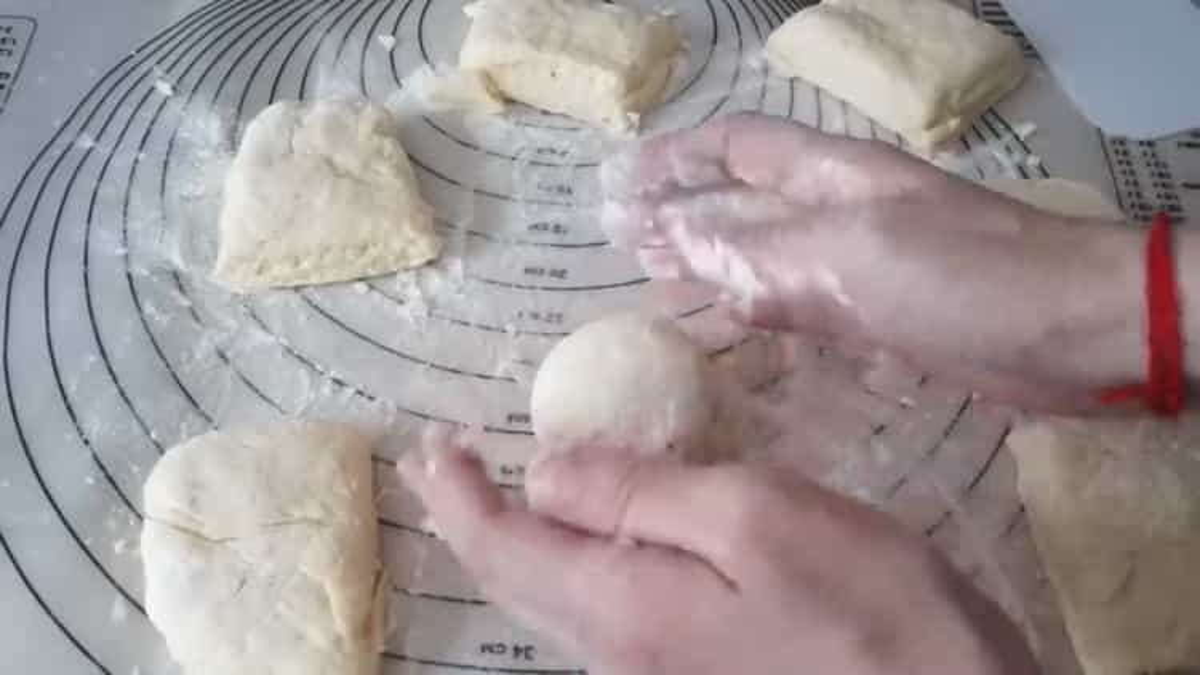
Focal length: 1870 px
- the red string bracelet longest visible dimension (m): 0.053
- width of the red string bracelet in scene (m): 0.009
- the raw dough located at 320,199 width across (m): 0.066
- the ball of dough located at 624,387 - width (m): 0.053
